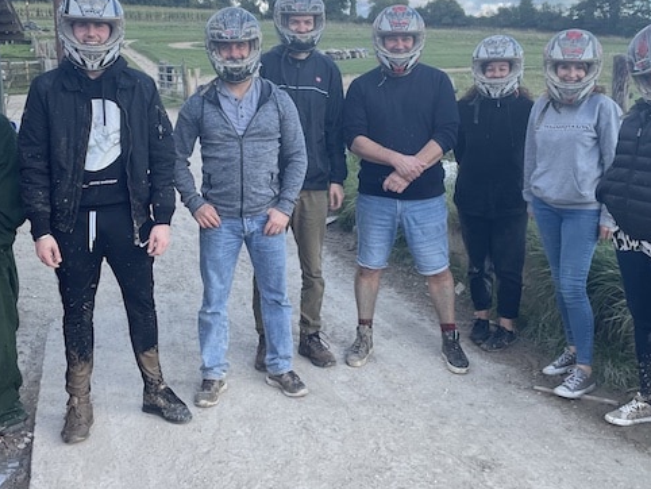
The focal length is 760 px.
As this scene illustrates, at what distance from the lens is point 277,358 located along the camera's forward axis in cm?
435

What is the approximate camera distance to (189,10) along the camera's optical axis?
67.7 metres

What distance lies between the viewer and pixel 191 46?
45185mm

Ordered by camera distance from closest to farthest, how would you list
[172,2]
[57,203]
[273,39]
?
[57,203] < [273,39] < [172,2]

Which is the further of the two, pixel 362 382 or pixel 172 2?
pixel 172 2

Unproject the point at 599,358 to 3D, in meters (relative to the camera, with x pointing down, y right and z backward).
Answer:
(0.67, 1.62, -4.66)

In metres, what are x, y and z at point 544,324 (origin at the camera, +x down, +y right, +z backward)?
(0.52, 1.44, -5.11)

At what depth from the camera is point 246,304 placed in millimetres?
5836

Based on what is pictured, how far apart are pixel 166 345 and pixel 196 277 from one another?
1.50m

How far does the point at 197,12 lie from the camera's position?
6609cm

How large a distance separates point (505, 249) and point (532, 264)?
0.64m

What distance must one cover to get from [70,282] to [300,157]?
1.36 meters

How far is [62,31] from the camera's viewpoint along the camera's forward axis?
3.53 metres

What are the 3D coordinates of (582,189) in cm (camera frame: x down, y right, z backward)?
(-31, 141, -421)

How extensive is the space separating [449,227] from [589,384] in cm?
232

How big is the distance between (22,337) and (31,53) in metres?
41.7

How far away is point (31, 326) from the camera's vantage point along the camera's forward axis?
5.44 metres

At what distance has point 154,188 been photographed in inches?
146

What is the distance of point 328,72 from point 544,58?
1.24 meters

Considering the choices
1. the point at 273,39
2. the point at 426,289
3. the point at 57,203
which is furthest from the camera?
the point at 273,39

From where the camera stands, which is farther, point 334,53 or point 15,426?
point 334,53

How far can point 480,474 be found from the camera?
3603 millimetres

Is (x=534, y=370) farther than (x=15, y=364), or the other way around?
(x=534, y=370)
